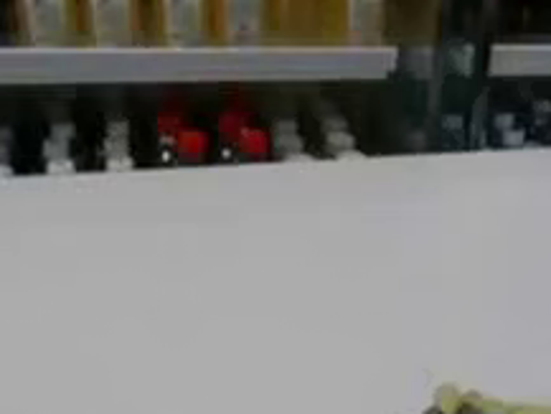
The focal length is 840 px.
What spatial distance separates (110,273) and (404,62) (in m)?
0.68

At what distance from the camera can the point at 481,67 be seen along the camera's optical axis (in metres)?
0.97

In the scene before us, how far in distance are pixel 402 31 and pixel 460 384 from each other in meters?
0.74

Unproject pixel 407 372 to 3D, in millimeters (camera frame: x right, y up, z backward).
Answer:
(54, -67, -337)

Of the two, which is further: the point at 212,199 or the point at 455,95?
the point at 455,95

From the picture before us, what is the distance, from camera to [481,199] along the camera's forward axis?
48.4cm

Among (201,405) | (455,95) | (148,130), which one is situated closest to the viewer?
(201,405)

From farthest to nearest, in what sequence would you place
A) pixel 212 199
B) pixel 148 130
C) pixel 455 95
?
pixel 148 130, pixel 455 95, pixel 212 199

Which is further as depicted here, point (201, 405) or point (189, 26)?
point (189, 26)

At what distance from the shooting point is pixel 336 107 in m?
1.23

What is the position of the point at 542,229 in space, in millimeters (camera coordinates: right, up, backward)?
(148, -13, -450)

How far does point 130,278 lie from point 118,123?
76.8 centimetres

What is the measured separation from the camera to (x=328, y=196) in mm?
481

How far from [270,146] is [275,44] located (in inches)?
6.47

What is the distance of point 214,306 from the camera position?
14.85 inches

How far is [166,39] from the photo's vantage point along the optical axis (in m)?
0.99

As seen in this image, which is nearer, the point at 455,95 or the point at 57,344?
the point at 57,344

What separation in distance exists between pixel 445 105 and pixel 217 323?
2.218 feet

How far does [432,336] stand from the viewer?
35.9cm

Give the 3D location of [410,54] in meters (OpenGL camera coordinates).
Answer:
(0.164, 0.183, -1.001)

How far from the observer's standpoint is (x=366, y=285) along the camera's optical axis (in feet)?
1.30

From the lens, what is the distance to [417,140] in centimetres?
100.8

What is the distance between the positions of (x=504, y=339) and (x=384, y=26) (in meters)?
0.73
